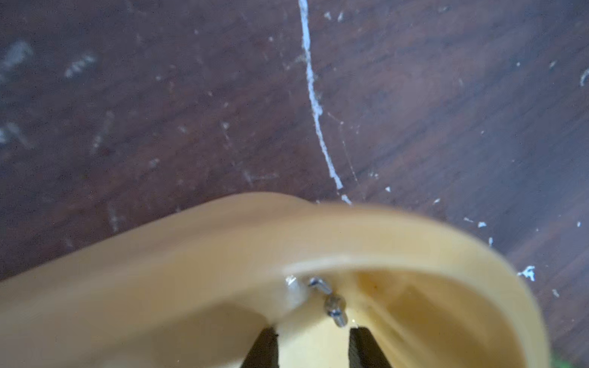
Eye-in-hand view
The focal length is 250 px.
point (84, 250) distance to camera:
77 mm.
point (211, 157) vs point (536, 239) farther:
Point (536, 239).
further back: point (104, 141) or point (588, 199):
Point (588, 199).
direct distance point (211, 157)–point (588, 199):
215 mm.
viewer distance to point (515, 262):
134 mm.
